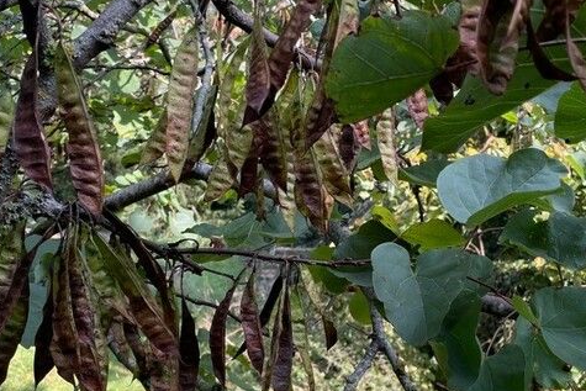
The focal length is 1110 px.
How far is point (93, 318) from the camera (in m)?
0.56
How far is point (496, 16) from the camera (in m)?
0.45
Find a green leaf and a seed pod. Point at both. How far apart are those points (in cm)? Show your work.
Green leaf: at (497, 184), depth ≈ 58.5 cm
Seed pod: at (79, 136), depth ≈ 55.2 cm
Difference in the image plane ≈ 21.6 cm
Depth difference = 58.5 - 55.2 = 3.3 cm
Straight-line distance = sqrt(difference in the image plane^2 + depth difference^2) = sqrt(21.6^2 + 3.3^2) = 21.9 cm
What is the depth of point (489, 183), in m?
0.59
